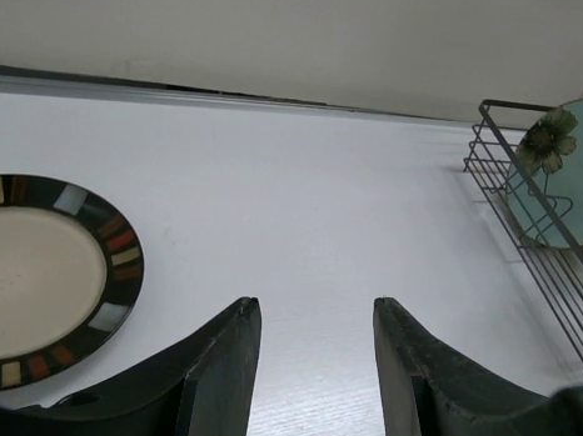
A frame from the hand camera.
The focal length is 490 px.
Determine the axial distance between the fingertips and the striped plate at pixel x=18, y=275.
Estimated 168 millimeters.
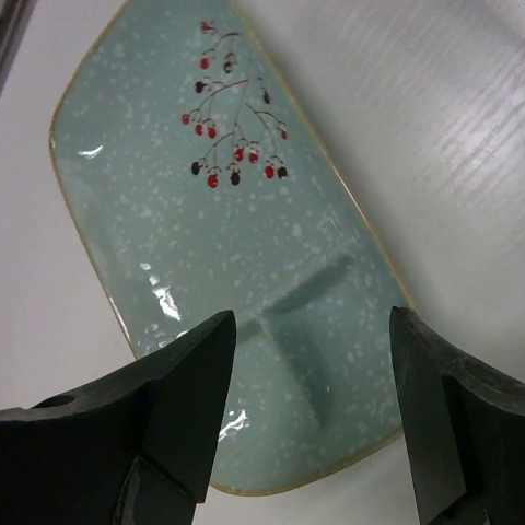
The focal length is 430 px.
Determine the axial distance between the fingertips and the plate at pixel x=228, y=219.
Estimated 54 millimeters.
